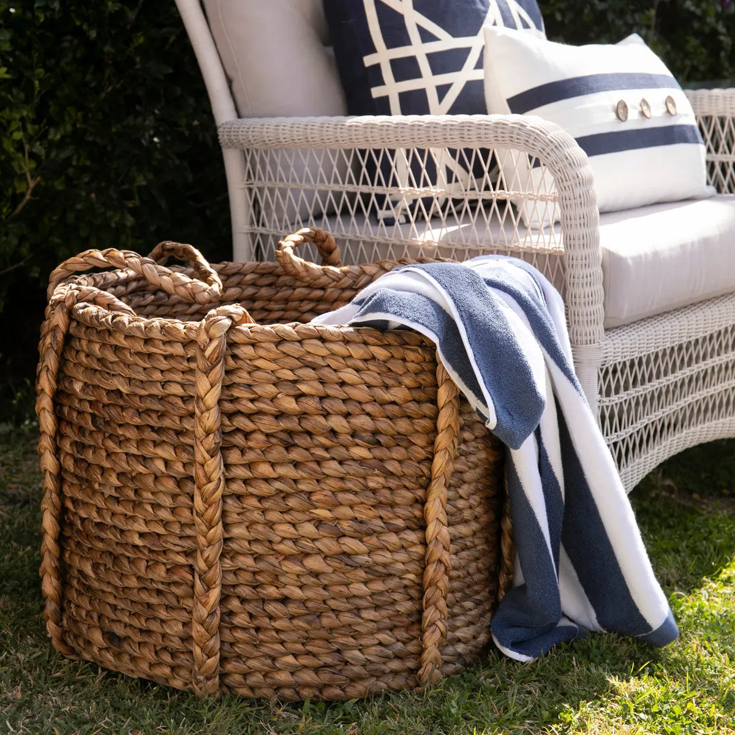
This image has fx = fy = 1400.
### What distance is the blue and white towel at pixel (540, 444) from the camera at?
~177 cm

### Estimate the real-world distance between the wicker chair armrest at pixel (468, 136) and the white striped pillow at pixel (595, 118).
~34 cm

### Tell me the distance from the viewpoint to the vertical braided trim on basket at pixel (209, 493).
~163 cm

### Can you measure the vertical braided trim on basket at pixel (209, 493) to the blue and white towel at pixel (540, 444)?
~43 cm

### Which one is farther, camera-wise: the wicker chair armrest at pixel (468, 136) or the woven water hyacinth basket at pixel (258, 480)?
the wicker chair armrest

